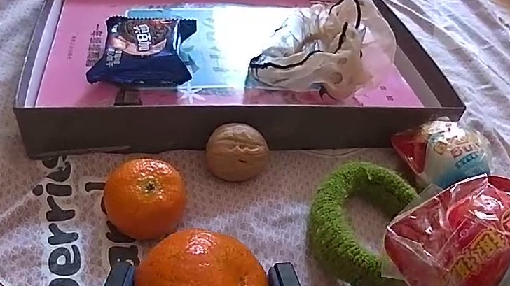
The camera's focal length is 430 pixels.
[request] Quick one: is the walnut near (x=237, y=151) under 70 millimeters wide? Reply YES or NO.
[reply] YES
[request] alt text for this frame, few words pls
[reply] Fruit, walnut and wrapped snacks by a box
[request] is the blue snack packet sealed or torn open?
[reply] looks sealed
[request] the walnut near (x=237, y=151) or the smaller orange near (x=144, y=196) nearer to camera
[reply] the smaller orange
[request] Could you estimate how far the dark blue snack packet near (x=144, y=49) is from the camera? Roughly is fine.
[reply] 276 millimeters
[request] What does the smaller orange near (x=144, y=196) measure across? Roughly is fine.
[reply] 40 millimeters
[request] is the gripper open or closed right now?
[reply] It's open, with its fingers apart on either side of an orange.
